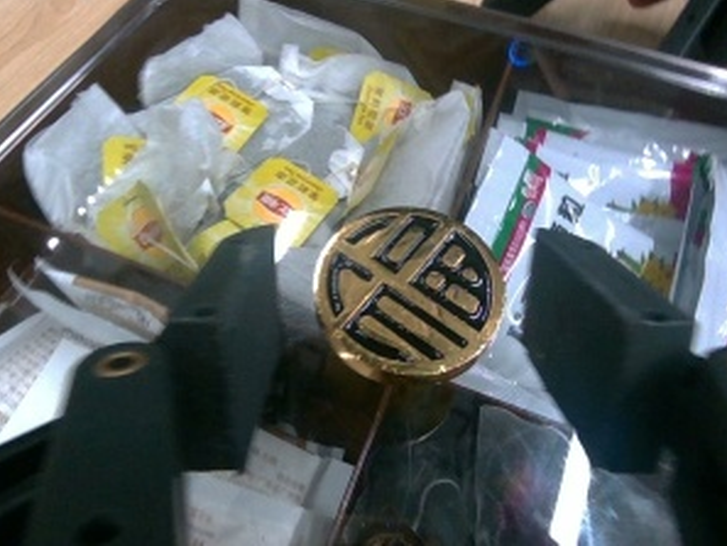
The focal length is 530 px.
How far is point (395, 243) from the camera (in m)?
0.096
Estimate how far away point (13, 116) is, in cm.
15.1
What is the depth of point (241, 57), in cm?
20.4
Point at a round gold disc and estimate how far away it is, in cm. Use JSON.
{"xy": [407, 270], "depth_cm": 9.4}
